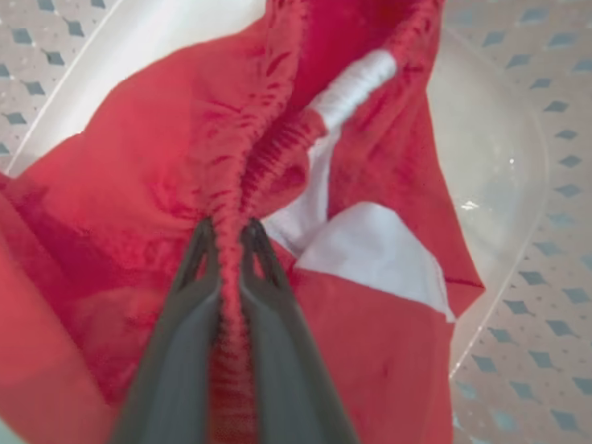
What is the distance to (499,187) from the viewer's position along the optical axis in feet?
0.506

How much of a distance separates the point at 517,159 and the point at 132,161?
138mm

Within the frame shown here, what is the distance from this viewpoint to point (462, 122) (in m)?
0.156

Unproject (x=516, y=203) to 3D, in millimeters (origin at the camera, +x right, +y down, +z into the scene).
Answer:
(77, -7, 148)

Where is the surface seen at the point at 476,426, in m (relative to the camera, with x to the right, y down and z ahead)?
(0.057, 0.065, 0.134)

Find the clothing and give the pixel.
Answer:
(112, 191)

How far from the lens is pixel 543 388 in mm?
124

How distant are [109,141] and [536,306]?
15.5 cm

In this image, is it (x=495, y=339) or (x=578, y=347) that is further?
(x=495, y=339)

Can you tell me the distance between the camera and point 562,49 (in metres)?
0.120

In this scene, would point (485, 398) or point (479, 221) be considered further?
point (479, 221)

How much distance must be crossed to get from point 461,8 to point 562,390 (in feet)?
0.387

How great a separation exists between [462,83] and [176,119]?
10.6cm

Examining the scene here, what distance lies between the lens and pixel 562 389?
12.0 cm

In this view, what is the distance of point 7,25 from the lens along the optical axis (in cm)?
10.8

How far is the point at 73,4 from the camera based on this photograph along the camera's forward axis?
12.2cm

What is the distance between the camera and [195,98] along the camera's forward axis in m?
0.139

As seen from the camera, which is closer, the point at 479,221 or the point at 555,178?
the point at 555,178
